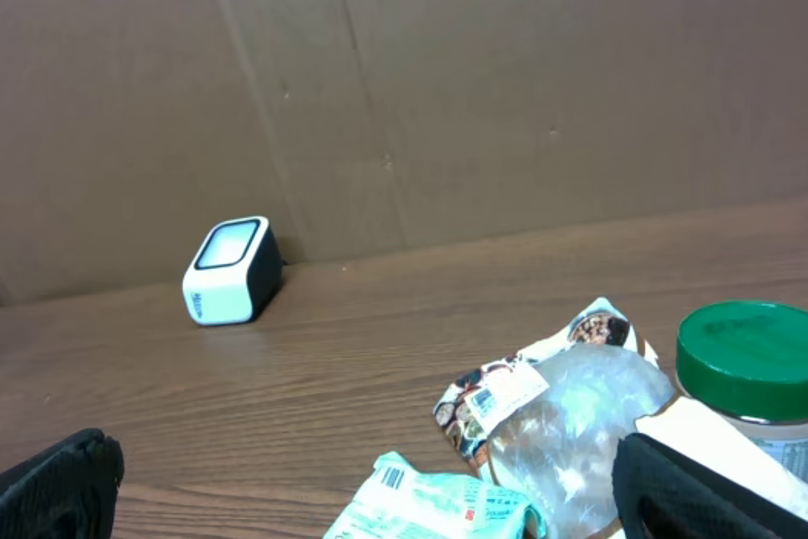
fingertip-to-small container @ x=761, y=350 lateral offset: Right by 17.8 cm
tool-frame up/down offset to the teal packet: Down by 16.0 cm
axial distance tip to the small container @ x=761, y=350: 12.3 cm
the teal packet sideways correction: Right by 2.1 cm
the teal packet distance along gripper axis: 12.1 cm
